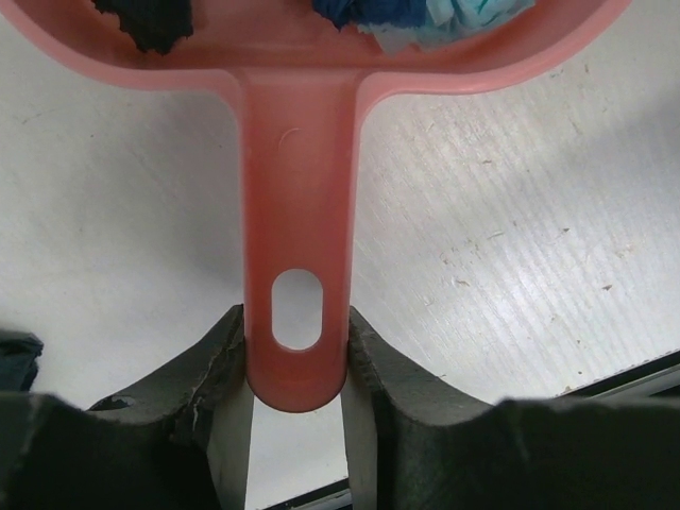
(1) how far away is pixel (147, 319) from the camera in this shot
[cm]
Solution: 16.5 centimeters
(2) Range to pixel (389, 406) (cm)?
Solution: 7.1 centimeters
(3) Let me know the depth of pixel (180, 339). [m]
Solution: 0.170 meters
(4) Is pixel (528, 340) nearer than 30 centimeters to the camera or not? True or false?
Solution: true
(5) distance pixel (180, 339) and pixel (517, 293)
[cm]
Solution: 12.3 centimeters
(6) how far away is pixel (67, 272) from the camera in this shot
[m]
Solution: 0.155 meters
